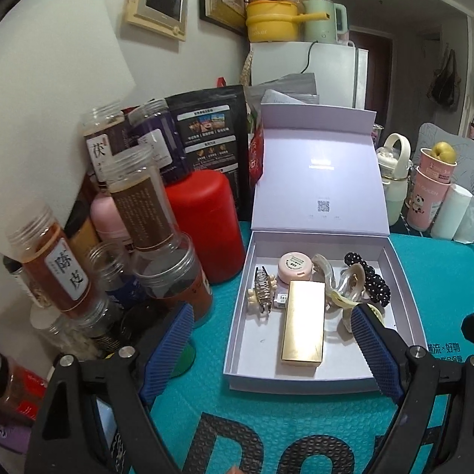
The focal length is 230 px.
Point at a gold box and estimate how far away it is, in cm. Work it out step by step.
Pixel: (305, 311)
Opposite edges: (285, 322), (324, 324)
Size in the image = sqrt((324 - 285)^2 + (324 - 322)^2) = 39 px
True size ≈ 4.4 cm
Distance = focal length * true size / size in the image = 230 * 4.4 / 39 = 25.9 cm
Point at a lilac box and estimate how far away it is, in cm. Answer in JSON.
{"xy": [320, 194], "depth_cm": 36.6}
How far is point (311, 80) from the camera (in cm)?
48.1
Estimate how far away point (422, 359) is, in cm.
6.3
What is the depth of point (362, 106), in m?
0.843
